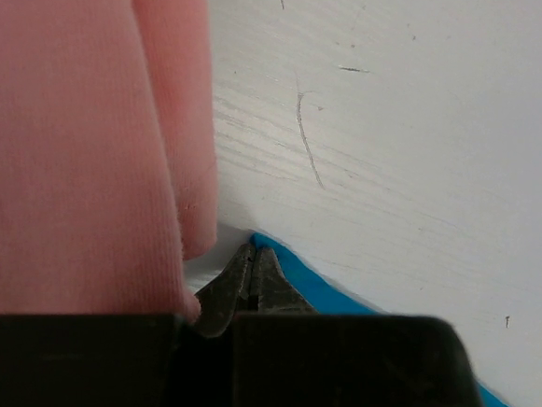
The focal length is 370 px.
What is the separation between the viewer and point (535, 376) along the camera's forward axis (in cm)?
26.6

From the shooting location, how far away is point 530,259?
0.724ft

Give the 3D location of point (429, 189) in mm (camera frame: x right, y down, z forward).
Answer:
(76, -7, 176)

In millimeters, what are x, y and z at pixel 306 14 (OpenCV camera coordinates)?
(13, -68, 132)

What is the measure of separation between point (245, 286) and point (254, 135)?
6.1 centimetres

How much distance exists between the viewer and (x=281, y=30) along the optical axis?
13.1 centimetres

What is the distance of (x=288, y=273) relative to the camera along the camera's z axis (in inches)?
6.33

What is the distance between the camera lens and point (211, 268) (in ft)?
0.486

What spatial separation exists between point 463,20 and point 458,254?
0.377ft

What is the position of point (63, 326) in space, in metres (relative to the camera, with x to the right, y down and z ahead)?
(-0.019, 0.011, 0.034)

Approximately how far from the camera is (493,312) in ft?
0.735

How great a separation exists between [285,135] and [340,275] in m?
0.072

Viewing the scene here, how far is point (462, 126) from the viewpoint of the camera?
0.172 metres

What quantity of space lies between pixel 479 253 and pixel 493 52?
0.342 ft

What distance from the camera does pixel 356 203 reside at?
6.45 inches

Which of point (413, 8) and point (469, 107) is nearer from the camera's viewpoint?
point (413, 8)

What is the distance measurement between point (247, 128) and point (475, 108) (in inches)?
4.39

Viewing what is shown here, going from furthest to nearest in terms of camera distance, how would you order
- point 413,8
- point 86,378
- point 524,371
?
point 524,371, point 413,8, point 86,378

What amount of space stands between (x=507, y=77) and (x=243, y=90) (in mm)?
129

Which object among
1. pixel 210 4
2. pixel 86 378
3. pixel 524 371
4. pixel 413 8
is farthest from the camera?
pixel 524 371

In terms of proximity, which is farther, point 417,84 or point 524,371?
point 524,371

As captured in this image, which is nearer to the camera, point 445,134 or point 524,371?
point 445,134

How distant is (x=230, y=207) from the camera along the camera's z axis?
143 mm
